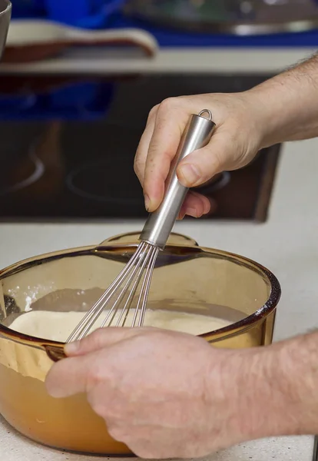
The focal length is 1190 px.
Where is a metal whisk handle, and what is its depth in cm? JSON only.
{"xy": [173, 186], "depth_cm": 93.9}
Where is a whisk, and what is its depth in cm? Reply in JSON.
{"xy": [147, 243], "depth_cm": 92.8}
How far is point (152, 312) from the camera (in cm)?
100.1
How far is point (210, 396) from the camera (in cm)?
78.3
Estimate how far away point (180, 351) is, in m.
0.796
